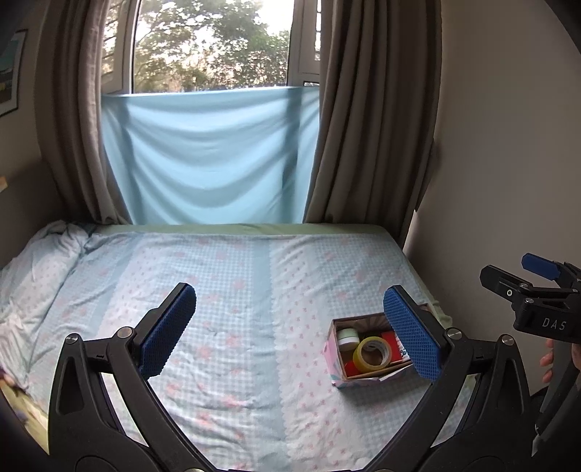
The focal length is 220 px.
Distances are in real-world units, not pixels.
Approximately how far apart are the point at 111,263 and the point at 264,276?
668 millimetres

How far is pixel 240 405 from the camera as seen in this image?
41.7 centimetres

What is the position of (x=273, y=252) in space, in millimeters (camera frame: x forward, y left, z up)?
(909, 59, -56)

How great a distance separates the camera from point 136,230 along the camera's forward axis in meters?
0.92

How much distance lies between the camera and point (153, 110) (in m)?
0.77

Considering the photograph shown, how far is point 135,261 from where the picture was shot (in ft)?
2.50

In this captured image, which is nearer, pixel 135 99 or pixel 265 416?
pixel 265 416

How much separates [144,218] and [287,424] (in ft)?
3.78

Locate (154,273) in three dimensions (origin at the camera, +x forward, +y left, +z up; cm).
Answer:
(73.0, 50.3, -13.2)

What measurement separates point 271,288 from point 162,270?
42.5 centimetres

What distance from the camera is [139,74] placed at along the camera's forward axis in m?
0.69

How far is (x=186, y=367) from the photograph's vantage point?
478 millimetres

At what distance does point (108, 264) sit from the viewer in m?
0.72

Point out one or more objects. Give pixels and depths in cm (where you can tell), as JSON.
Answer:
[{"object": "red box", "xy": [388, 337]}, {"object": "cardboard box", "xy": [340, 366]}, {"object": "green-lidded jar", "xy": [348, 336]}, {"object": "yellow tape roll", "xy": [372, 353]}, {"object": "bed", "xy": [218, 291], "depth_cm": 71.7}]

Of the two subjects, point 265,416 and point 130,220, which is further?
point 130,220

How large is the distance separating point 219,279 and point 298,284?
281 mm

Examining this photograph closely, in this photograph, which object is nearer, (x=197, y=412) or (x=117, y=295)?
(x=197, y=412)

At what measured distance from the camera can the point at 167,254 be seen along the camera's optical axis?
825 mm
